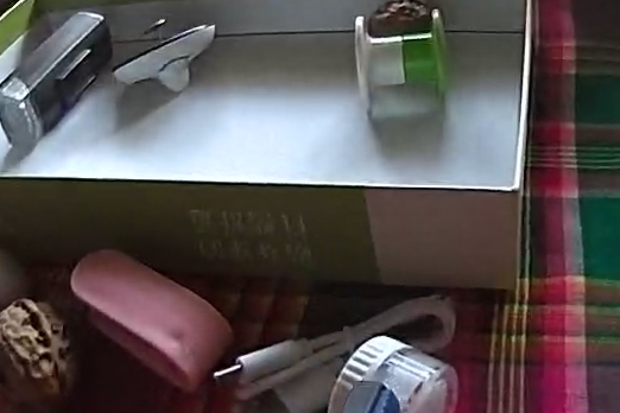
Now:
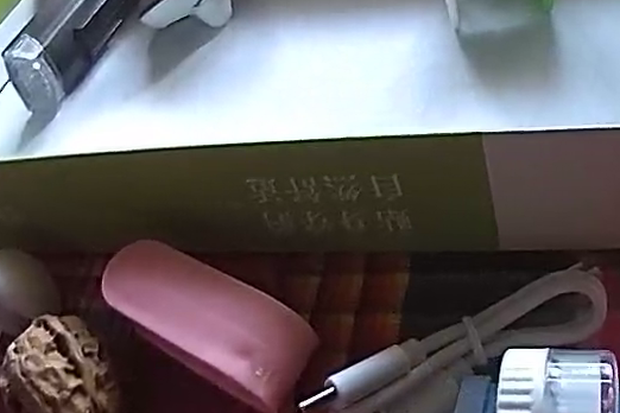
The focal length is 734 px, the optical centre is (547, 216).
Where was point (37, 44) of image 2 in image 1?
[24, 87]
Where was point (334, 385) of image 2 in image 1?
[241, 363]
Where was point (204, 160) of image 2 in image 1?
[161, 191]
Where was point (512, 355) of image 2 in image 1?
[370, 344]
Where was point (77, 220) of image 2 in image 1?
[52, 231]
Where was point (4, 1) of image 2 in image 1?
out of view
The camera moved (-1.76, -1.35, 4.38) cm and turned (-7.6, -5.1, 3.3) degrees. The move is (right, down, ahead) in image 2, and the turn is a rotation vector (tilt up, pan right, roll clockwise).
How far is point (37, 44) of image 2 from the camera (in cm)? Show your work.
Same point in image 1: (24, 87)
Lens distortion: too large to triangulate
Depth ≈ 19.2 cm
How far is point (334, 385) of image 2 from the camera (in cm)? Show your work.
Same point in image 1: (241, 363)
Lens distortion: too large to triangulate
Depth ≈ 12.1 cm
